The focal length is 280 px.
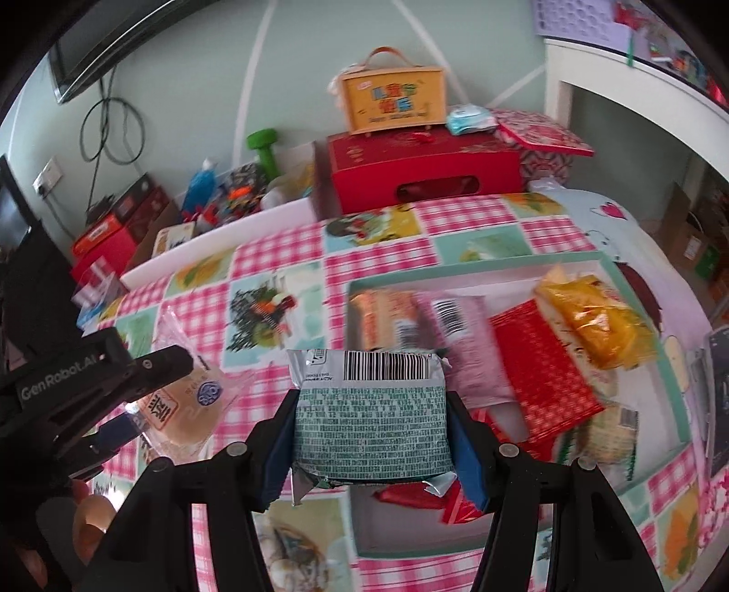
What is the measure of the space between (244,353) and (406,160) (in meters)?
0.374

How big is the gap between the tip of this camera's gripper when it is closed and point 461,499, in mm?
90

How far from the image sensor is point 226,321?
0.996ft

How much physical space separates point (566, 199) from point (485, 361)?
1.177ft

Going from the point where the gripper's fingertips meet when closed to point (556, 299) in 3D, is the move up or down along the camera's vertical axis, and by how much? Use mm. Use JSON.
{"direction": "up", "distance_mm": 54}

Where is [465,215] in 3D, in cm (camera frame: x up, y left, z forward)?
(13.7, -12.5, 33.2)

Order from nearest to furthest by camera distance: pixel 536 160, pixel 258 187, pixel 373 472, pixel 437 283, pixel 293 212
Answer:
pixel 373 472 → pixel 437 283 → pixel 293 212 → pixel 536 160 → pixel 258 187

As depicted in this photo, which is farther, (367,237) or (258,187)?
(258,187)

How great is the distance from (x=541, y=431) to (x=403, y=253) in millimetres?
236

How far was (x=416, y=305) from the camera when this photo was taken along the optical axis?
0.777 feet

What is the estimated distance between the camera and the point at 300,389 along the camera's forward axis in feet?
0.333

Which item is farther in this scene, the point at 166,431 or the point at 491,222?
the point at 491,222

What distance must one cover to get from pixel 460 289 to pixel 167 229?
1.970 feet

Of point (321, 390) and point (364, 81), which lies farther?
point (364, 81)

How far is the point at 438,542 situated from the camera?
0.492ft

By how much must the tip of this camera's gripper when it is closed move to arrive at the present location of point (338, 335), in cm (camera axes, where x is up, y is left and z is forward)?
(2.2, 3.1, 14.4)

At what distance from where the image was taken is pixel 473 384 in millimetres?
181

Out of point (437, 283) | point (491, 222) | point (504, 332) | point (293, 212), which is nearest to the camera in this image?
point (504, 332)

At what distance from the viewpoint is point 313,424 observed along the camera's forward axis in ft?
0.311

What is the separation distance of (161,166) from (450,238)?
2.448 feet

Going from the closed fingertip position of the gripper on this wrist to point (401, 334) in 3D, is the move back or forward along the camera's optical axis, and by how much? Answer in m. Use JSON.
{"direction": "forward", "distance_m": 0.084}

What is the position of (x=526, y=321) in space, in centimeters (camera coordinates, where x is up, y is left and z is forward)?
(-0.1, -13.7, 21.7)

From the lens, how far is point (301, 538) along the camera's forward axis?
16.5 centimetres

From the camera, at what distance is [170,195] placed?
575 mm

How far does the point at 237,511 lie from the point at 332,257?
0.993ft

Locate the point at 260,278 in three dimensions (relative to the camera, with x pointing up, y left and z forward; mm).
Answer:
(52, 135, 326)

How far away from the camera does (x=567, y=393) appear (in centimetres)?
16.2
